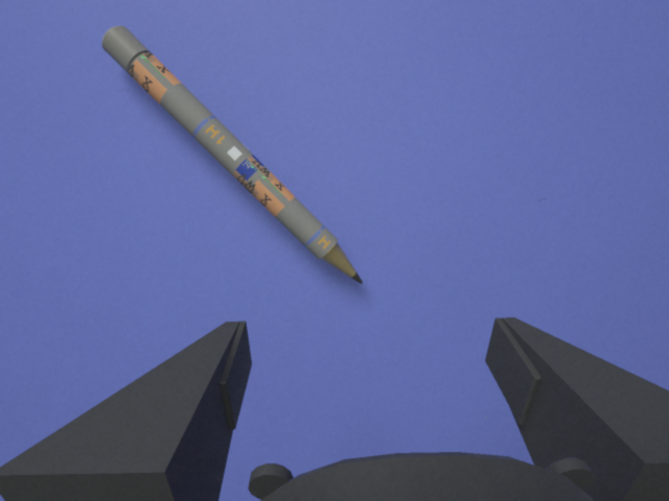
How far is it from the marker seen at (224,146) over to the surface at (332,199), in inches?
I get 1.9 inches.
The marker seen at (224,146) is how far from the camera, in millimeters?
The marker seen at (224,146) sits about 136 millimeters away.
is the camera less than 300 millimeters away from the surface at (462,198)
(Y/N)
Y
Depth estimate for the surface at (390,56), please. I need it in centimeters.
13.9 centimeters.
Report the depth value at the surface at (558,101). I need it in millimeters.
It's about 143 millimeters away.
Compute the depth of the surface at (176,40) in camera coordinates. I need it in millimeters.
Around 139 millimeters.
